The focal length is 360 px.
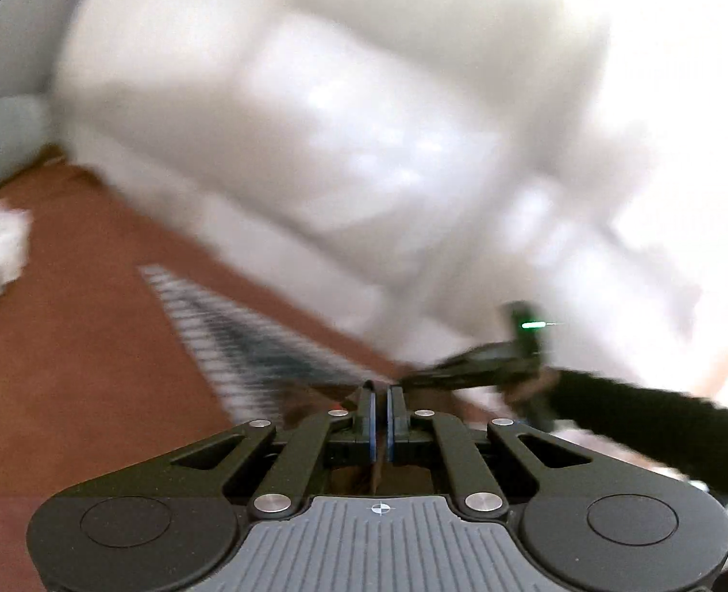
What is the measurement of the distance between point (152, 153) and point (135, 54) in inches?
9.05

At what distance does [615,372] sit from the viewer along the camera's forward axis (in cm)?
77.2

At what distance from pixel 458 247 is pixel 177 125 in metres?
0.596

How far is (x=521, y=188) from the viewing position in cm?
59.9

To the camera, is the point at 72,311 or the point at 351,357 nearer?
the point at 72,311

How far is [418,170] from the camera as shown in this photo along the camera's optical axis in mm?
602

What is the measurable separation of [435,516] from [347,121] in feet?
2.028

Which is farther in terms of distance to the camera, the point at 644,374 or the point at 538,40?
the point at 644,374

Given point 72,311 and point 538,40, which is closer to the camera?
point 72,311

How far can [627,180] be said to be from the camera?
56.3 cm

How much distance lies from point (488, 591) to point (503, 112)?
0.662 m

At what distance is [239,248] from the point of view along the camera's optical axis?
0.692 meters

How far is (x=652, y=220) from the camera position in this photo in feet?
1.933

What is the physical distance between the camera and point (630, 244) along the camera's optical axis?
621 mm

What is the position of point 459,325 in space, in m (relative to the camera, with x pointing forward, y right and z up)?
(0.743, 0.201, -0.061)

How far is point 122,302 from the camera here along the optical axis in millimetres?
450

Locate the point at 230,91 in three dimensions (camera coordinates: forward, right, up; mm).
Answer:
(546, -243, 370)
